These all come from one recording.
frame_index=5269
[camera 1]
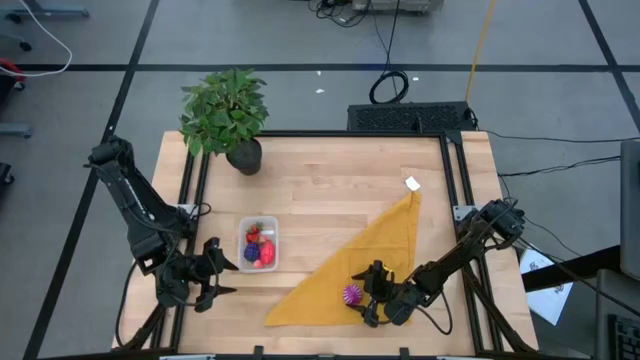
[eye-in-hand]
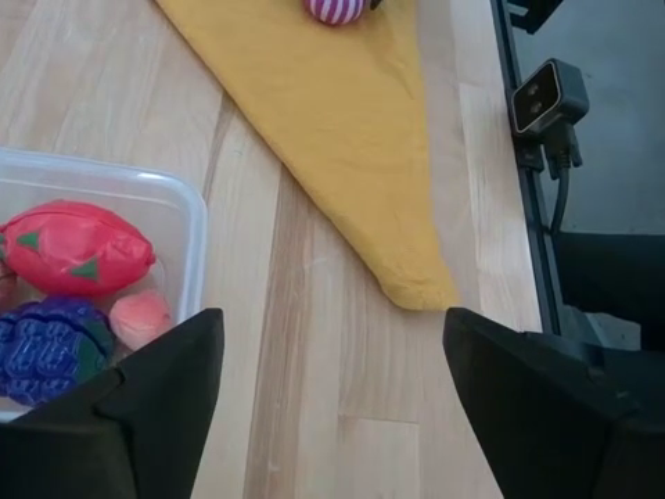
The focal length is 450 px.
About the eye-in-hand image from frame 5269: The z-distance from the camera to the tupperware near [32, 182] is 8.1 inches.
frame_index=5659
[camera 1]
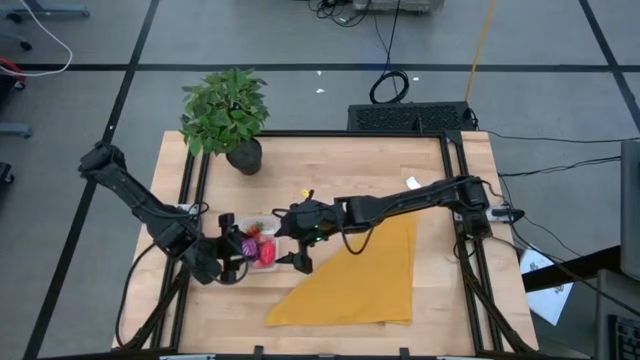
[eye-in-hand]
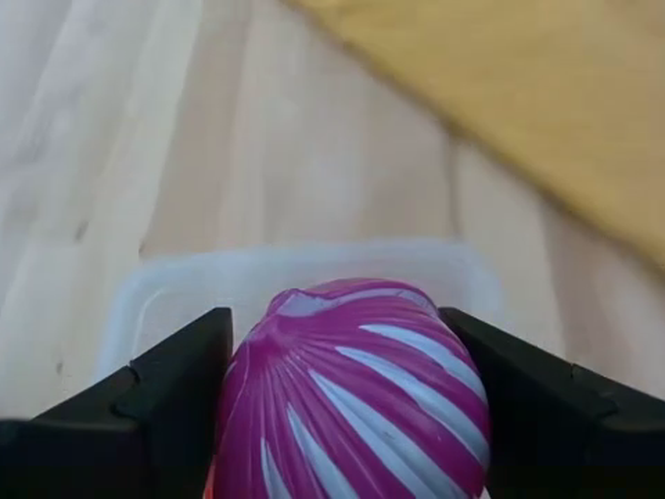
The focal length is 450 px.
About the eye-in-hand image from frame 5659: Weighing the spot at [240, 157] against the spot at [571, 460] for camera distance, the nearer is the spot at [571, 460].
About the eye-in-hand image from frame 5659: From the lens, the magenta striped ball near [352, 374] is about 3.0 inches away.
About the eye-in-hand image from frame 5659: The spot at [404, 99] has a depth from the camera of 11.8 inches.
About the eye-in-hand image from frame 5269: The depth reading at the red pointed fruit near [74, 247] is 7.6 inches.
